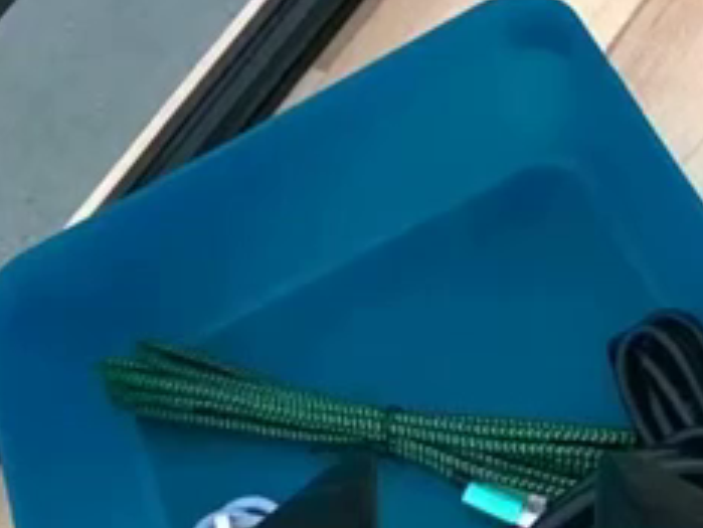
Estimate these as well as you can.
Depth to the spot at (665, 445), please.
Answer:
24.0 cm
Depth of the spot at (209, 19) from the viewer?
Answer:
162.0 cm
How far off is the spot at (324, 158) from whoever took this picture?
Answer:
28.7 cm
